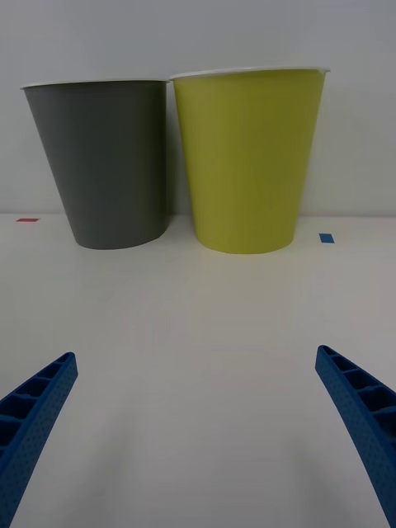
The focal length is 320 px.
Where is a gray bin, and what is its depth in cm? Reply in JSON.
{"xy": [106, 158], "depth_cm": 42.8}
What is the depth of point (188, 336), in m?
0.311
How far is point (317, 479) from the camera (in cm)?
18.9
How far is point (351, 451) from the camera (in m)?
0.203
